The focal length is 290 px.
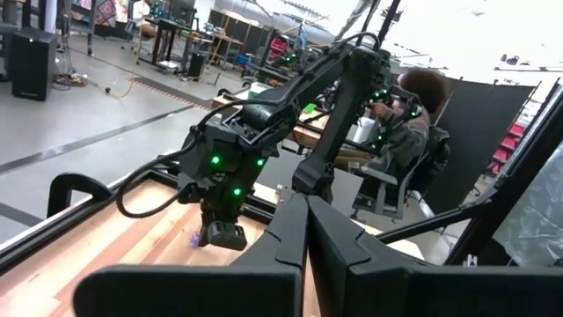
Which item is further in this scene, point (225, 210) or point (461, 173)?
point (461, 173)

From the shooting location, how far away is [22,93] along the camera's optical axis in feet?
8.95

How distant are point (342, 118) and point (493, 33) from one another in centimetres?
508.0

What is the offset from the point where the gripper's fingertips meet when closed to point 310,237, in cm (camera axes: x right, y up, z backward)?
(-0.1, -0.5, 2.0)

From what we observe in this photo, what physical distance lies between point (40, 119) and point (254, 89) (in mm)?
1993

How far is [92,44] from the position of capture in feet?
17.35

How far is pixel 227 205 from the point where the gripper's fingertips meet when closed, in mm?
344

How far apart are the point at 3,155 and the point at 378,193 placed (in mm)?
2465

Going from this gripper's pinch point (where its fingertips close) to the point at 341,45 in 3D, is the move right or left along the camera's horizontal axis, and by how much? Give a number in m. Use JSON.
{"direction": "right", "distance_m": 0.090}

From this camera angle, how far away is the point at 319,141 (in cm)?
60.6

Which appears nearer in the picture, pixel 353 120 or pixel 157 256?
pixel 157 256

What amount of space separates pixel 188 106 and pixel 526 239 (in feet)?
13.25

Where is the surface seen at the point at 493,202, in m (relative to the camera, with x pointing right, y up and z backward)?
(0.424, -0.085, -0.570)

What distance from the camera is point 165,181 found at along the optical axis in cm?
65.0

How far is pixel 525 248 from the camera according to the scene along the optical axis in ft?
6.49

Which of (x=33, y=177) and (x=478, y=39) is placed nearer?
(x=33, y=177)

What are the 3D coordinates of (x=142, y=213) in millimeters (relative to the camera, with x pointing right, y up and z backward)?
(-267, -100, -535)

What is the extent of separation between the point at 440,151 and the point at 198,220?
195.0cm

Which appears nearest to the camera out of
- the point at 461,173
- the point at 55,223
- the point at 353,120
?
the point at 55,223

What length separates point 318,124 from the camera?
188.4cm

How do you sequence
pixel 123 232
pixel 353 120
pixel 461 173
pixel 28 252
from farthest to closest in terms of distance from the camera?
pixel 461 173 → pixel 353 120 → pixel 123 232 → pixel 28 252

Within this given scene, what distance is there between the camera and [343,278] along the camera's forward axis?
6.3 cm

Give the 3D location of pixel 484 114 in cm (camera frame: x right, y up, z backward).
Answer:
(222.4, 51.6, -311.7)

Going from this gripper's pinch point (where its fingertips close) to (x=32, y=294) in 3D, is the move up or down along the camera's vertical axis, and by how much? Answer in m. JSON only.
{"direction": "down", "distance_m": 0.142}

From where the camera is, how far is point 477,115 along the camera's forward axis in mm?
3219

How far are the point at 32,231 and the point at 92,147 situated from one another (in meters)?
2.31

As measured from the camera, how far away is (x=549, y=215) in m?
1.91
